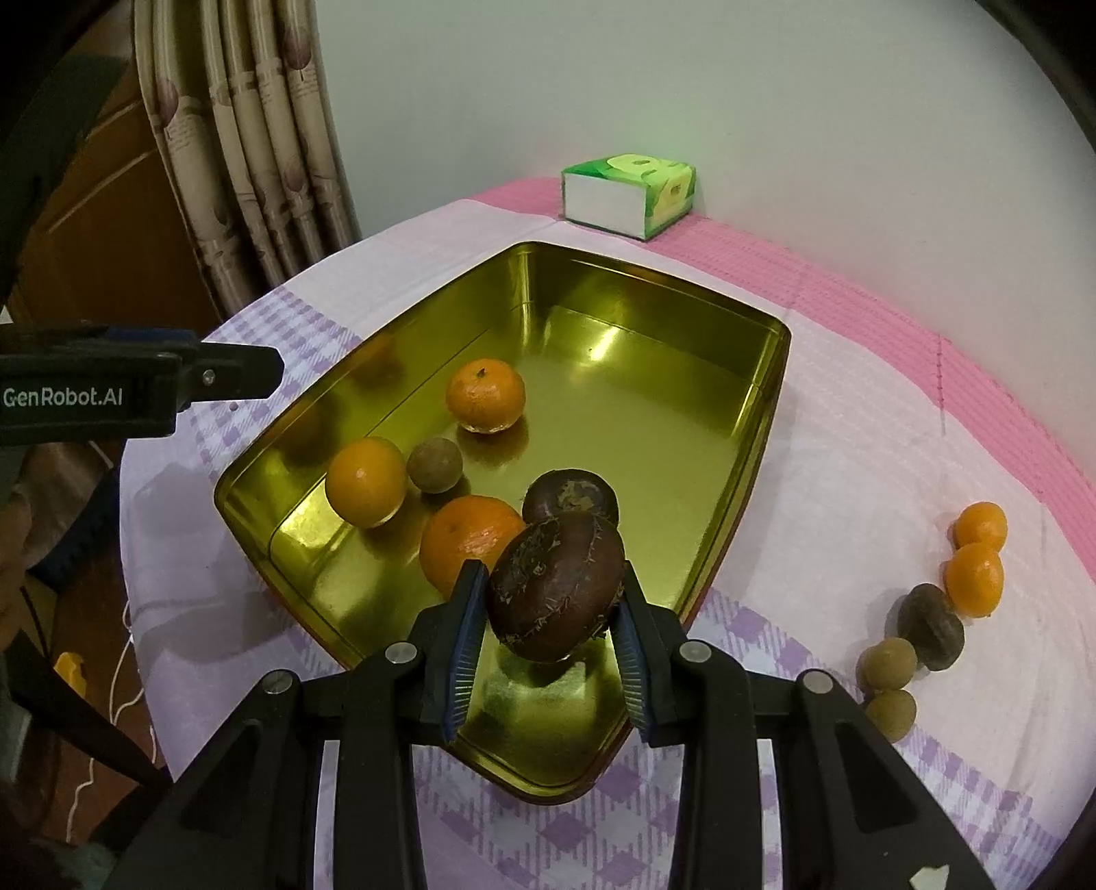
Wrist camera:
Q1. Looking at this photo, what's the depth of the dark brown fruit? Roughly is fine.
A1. Roughly 160 mm from the viewpoint.

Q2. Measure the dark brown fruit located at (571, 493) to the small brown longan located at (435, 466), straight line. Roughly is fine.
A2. Straight line: 59 mm.

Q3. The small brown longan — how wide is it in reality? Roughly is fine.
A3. 25 mm or so.

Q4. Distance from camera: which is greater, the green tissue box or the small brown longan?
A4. The green tissue box, I'd say.

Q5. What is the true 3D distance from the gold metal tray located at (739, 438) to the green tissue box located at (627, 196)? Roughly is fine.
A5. Roughly 265 mm.

